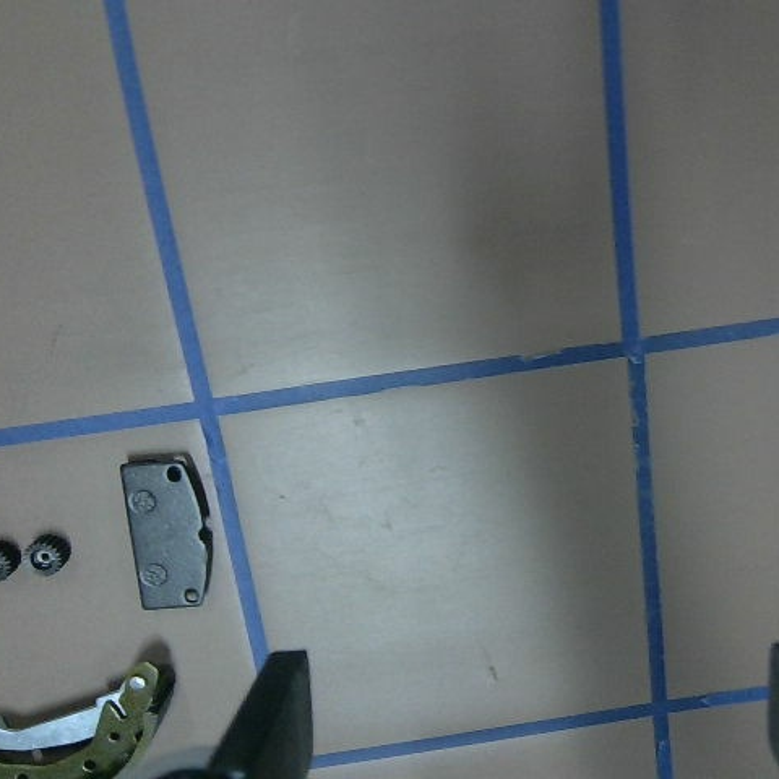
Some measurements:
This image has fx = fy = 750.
Sideways adjustment for the small dark toothed bearing gear located at (47, 552)?
It's 25.8 centimetres left.
What forward advance puts the fingertips level with the small dark toothed bearing gear located at (47, 552)?
I'd say 25.8 centimetres.
